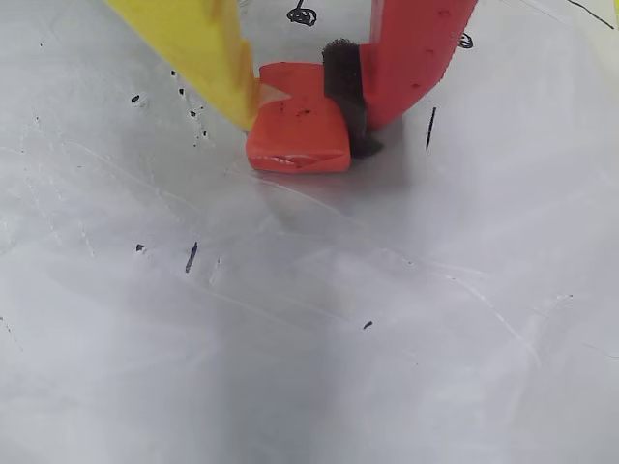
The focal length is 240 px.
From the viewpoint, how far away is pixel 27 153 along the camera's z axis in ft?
0.344
